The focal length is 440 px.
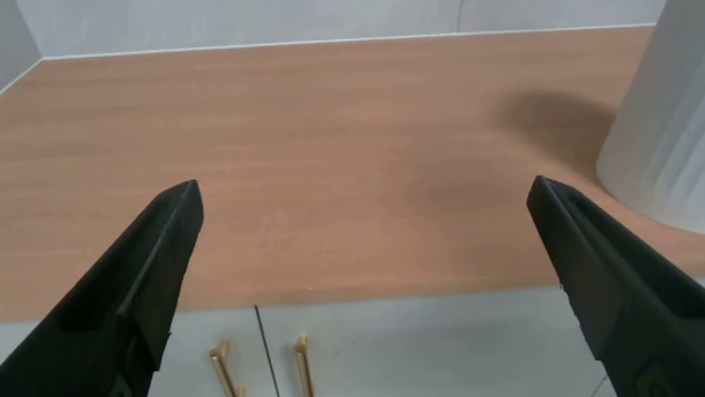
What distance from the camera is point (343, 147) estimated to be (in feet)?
1.77

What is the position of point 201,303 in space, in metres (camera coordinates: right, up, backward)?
(-0.126, -0.087, -0.358)

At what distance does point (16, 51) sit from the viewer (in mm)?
718

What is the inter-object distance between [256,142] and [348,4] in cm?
38.6

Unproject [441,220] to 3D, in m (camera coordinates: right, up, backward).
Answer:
(0.088, -0.022, -0.437)

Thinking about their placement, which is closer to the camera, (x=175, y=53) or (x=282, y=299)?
(x=282, y=299)

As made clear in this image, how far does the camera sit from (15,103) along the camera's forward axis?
0.65 m

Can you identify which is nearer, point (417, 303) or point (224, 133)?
point (417, 303)

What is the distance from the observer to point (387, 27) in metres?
0.83

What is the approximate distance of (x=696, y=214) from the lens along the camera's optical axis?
40.6 cm

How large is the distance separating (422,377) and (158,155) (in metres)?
0.42

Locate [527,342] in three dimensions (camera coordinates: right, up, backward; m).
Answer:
(0.190, -0.156, -0.473)

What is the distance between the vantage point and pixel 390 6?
2.637ft

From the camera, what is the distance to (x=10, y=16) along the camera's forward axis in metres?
0.71

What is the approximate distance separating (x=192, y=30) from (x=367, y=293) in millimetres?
646

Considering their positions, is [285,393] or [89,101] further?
[89,101]

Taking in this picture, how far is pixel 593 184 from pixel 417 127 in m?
0.22

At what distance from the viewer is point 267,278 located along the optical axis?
0.38 meters

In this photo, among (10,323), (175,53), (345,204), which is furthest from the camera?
(175,53)

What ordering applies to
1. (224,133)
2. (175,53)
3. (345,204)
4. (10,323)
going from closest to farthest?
(10,323)
(345,204)
(224,133)
(175,53)

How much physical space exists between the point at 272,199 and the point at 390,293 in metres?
0.17

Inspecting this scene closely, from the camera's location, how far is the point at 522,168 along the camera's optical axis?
0.51 metres

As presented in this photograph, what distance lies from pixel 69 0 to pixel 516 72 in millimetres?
762
